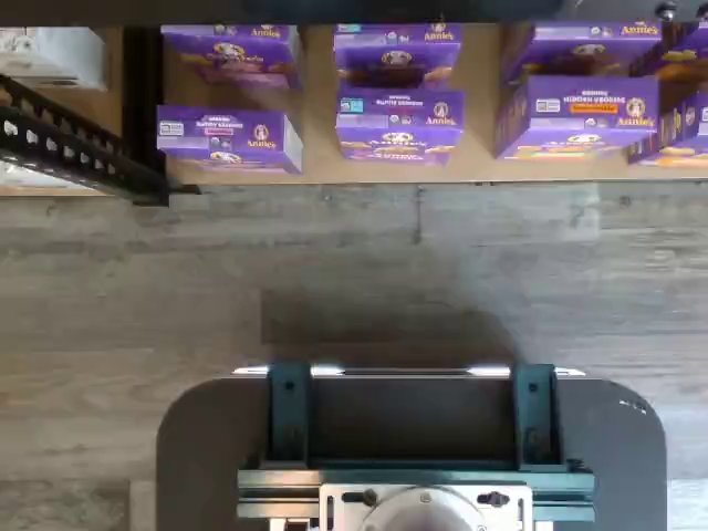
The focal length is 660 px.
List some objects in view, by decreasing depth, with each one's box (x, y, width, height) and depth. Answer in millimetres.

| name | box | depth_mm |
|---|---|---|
| purple cracker box | [162, 24, 139, 63] | 797 |
| purple cracker box | [633, 21, 75, 61] | 776 |
| purple cracker box | [629, 90, 79, 77] | 761 |
| purple cracker box | [501, 21, 161, 62] | 761 |
| white box | [0, 27, 106, 63] | 760 |
| purple cracker box | [333, 23, 129, 65] | 734 |
| purple cracker box | [157, 105, 146, 69] | 726 |
| purple cracker box | [336, 87, 128, 78] | 723 |
| purple cracker box | [496, 76, 162, 83] | 720 |

